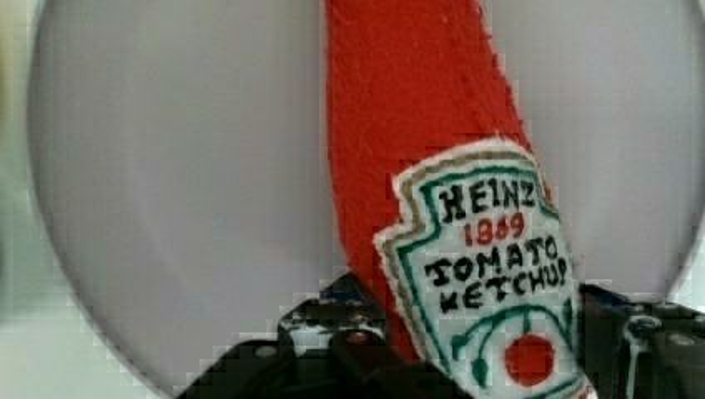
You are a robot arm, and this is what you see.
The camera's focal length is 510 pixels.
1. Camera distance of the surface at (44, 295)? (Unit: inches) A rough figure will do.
Looks like 8 in.
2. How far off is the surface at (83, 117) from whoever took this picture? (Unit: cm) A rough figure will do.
It's about 18 cm away.
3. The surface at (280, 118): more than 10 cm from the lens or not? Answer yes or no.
Yes.
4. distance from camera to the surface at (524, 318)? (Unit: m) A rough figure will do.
Around 0.14 m.
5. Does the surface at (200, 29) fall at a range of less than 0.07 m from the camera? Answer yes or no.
No.
